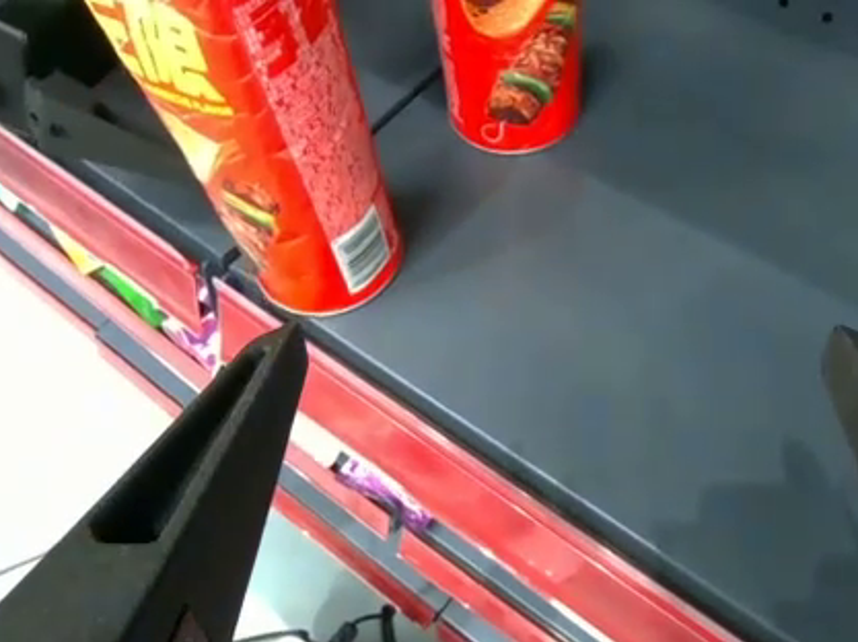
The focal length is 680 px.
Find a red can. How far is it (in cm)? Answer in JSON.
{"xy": [239, 68], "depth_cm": 17.9}
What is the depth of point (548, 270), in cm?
29.6
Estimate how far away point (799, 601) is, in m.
0.225
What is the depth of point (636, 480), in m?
0.247
